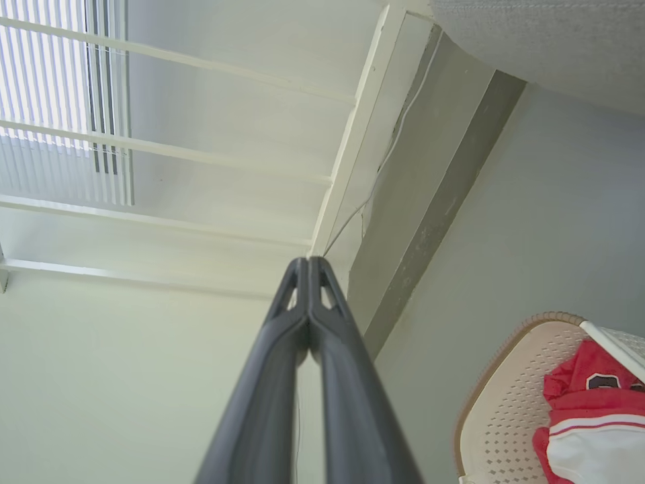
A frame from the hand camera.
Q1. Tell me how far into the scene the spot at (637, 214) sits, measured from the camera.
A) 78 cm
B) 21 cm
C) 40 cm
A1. C

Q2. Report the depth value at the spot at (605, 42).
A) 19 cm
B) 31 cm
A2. A

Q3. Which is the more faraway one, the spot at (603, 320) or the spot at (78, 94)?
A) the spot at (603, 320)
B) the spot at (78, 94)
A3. B

